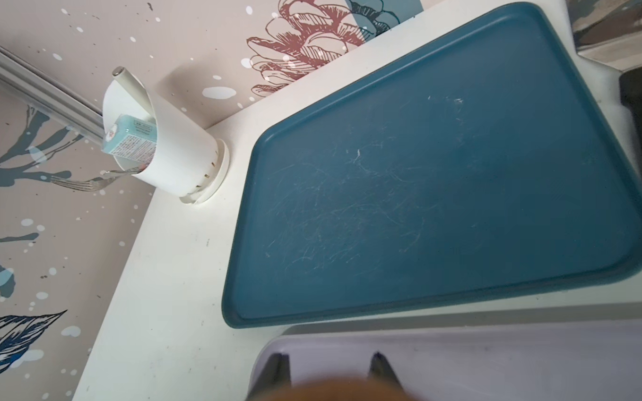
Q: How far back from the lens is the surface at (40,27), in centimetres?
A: roughly 50.1 cm
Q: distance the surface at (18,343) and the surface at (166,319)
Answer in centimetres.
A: roughly 28.4 cm
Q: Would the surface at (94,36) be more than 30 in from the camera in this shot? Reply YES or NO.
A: NO
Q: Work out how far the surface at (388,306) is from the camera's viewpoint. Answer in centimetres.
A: roughly 26.4 cm
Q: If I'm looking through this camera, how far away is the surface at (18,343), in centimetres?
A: roughly 52.2 cm
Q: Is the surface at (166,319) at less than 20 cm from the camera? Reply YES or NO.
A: NO
